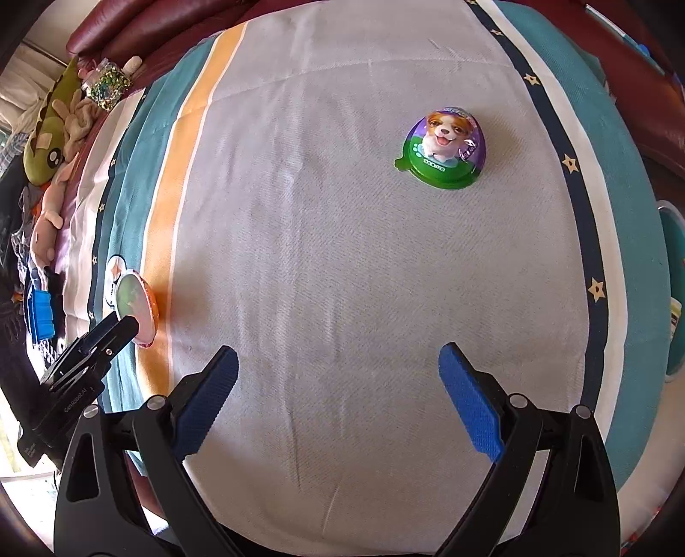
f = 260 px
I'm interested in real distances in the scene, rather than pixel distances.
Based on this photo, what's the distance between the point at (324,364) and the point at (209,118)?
Between the point at (324,364) and the point at (209,118), the distance is 10.0 inches.
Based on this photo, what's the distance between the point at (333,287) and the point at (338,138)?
Between the point at (333,287) and the point at (338,138), the distance is 4.1 inches.
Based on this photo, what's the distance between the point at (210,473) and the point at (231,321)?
Between the point at (210,473) and the point at (231,321), the distance is 5.6 inches.
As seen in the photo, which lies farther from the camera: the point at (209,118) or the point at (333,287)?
Of the pair the point at (209,118) and the point at (333,287), the one farther out is the point at (209,118).
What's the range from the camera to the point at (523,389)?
The point at (523,389) sits 4.6 inches from the camera.
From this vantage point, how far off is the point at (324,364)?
Measured from the camera, the point at (324,364) is 5.9 inches away.
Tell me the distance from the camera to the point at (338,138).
The photo places the point at (338,138) at a depth of 6.6 inches.
